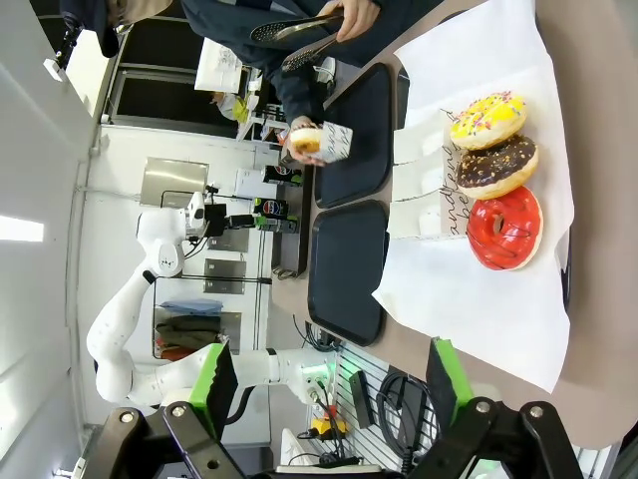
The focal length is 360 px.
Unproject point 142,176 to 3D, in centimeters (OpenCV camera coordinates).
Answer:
(-170.1, -74.0, 328.6)

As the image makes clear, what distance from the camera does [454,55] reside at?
1.327 feet

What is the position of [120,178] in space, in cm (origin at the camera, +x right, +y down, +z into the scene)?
(-192.5, -72.3, 322.4)

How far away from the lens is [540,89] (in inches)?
11.57

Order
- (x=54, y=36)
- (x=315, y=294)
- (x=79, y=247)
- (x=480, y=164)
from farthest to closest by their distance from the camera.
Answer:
(x=79, y=247) > (x=54, y=36) > (x=315, y=294) > (x=480, y=164)

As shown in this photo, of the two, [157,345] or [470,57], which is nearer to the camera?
[470,57]

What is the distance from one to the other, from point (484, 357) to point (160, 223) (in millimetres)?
777

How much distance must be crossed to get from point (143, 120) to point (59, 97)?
1019 millimetres

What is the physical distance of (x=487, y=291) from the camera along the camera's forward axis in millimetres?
367

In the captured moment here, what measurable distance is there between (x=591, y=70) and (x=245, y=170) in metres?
3.404

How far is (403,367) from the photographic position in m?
0.521

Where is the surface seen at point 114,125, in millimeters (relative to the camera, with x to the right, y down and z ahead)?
(-2038, -1282, 3182)

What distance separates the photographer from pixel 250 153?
3.558 m

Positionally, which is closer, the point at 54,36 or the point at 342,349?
the point at 342,349

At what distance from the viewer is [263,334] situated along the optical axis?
136.83 inches

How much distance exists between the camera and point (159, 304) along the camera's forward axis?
3.216 metres

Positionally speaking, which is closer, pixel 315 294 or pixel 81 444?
pixel 315 294

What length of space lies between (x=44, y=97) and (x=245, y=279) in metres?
2.471

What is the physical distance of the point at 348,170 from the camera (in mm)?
711

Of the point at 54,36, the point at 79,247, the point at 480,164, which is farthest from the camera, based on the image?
the point at 79,247

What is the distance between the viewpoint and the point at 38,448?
2.075 metres

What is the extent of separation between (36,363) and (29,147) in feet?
5.678

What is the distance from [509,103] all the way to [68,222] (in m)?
3.552
